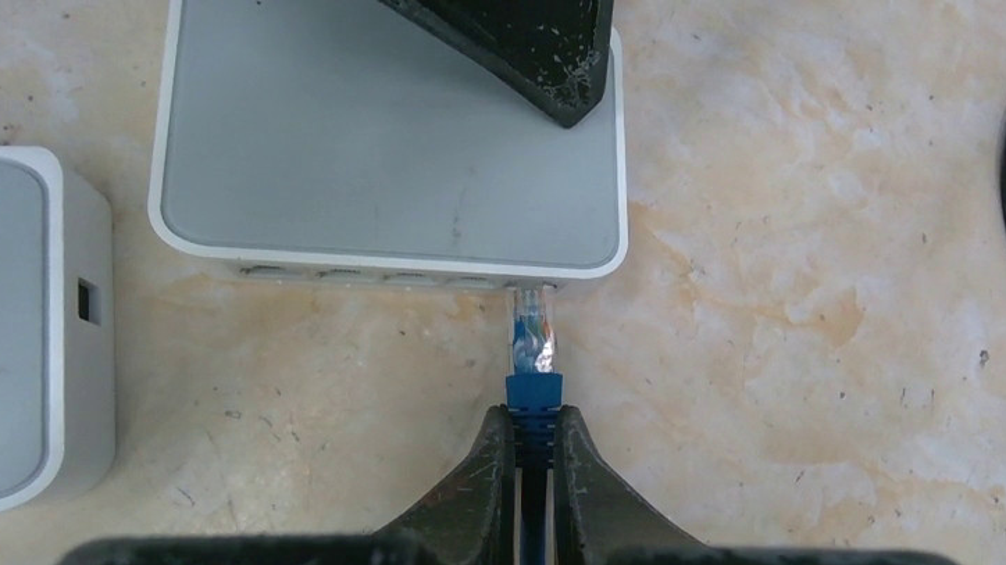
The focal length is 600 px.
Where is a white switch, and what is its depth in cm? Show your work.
Position in the image: (385, 139)
Edge pixels: (156, 129), (624, 155)
Apparent size = √((624 − 156)² + (155 − 129)²) = 469 px
Real size ≈ 10.3 cm
Depth = focal length × real size ÷ apparent size = 600 × 10.3 ÷ 469 = 13.2 cm
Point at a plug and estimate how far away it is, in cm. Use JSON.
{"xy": [532, 340], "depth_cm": 14.4}
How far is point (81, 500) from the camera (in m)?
0.13
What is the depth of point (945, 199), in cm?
20.5
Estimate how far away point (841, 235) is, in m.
0.19
